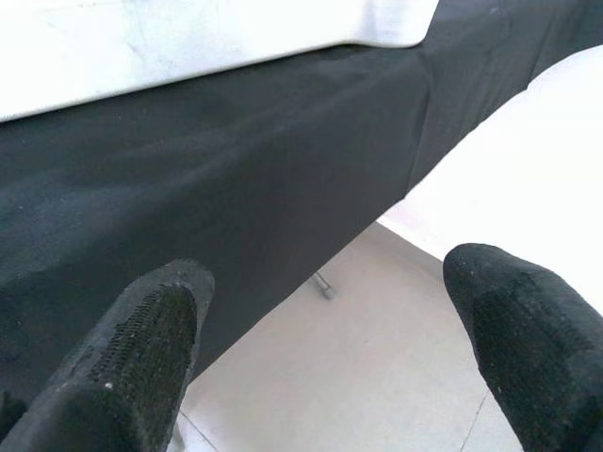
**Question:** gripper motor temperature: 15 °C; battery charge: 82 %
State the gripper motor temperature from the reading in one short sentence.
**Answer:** The gripper motor temperature is 15 °C.

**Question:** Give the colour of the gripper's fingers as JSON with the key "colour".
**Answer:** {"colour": "black"}

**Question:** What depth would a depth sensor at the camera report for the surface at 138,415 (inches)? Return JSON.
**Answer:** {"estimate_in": 2.4}

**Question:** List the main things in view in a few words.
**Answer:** Dark cloth, white object, tiled floor, gripper fingers

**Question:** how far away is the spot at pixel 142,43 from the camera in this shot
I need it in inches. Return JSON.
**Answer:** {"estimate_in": 7.3}

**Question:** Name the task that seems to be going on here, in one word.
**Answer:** Unclear

